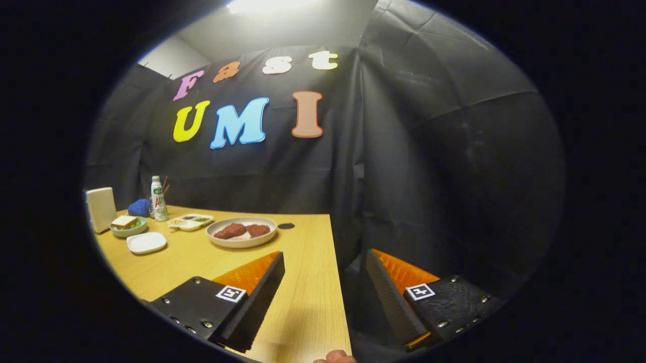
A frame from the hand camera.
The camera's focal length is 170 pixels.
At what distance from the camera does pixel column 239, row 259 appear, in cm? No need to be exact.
Around 26 cm.

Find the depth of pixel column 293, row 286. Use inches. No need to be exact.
Pixel column 293, row 286 sits about 8 in away.

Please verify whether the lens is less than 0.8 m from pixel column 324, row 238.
Yes

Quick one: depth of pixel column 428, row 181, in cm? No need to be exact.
The depth is 44 cm.

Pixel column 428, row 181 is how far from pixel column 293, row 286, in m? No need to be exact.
I'd say 0.48 m.

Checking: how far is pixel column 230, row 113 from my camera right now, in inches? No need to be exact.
It's about 28 in away.

